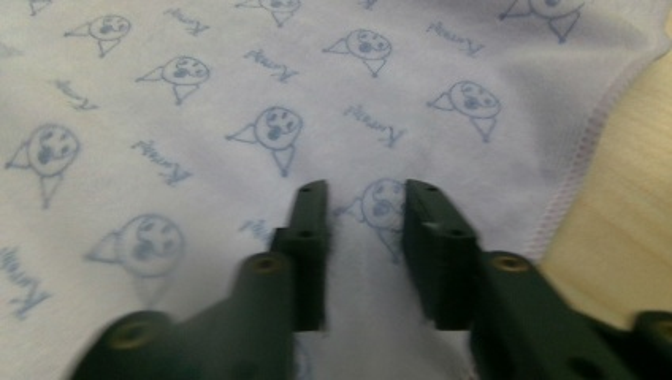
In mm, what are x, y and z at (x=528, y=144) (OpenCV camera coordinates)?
(70, -16, 124)

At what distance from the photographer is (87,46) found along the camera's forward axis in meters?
0.175

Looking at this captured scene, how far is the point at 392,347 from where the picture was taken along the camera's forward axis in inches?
3.45

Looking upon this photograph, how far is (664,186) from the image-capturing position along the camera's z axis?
0.127m

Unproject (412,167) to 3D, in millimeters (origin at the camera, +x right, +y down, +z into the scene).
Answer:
(27, -8, 119)

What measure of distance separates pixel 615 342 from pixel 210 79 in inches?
6.52

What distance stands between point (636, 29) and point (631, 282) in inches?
4.20

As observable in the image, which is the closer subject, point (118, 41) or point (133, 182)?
point (133, 182)

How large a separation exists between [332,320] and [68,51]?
190 mm

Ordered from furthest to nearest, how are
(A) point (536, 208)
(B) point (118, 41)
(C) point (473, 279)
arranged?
(B) point (118, 41) > (A) point (536, 208) > (C) point (473, 279)

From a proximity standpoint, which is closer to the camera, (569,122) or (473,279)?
(473,279)

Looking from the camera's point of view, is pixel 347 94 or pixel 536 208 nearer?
pixel 536 208

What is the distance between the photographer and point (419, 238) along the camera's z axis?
0.277ft

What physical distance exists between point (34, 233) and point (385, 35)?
16.1 cm

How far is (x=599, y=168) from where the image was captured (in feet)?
0.410

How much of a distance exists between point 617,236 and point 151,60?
21.1cm

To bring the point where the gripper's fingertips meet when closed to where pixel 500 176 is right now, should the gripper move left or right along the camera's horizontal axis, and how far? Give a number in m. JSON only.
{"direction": "right", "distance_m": 0.047}

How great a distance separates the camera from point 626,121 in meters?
0.139

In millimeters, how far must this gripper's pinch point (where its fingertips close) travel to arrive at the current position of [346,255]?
19

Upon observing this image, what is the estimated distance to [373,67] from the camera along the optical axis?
15.5cm

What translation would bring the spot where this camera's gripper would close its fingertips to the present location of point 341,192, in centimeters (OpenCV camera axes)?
(-0.7, -0.6, 0.0)

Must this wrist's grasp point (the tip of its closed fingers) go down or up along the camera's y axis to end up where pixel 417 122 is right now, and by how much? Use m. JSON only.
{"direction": "up", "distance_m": 0.032}

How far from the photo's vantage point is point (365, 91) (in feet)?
0.477

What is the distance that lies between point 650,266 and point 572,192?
3.9cm

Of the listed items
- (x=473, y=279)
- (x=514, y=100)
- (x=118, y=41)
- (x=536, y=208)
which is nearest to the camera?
(x=473, y=279)

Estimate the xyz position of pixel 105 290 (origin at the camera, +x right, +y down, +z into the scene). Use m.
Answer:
(-0.067, 0.030, 0.100)

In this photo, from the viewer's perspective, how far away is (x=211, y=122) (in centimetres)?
14.2
